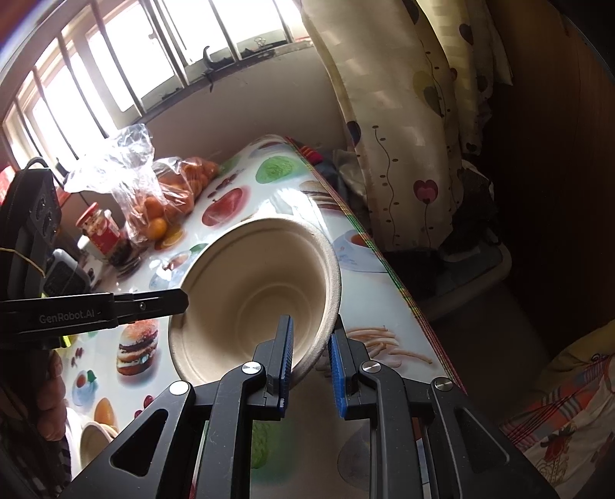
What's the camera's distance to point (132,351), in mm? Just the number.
227
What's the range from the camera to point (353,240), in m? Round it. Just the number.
0.23
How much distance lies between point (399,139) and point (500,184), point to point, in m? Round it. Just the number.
0.47
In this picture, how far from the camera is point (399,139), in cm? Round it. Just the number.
30
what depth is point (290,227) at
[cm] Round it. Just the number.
16
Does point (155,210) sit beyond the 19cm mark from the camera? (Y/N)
Y
